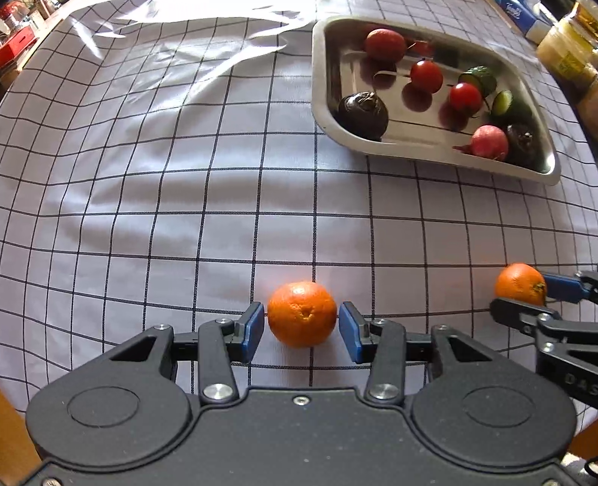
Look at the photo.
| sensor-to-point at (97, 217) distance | 201 mm |
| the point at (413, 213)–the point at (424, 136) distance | 77 mm |
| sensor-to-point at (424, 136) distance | 219 mm |
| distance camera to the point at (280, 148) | 214 mm |
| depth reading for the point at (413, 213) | 201 mm |
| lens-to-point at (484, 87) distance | 207 mm |
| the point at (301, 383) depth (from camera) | 172 mm |
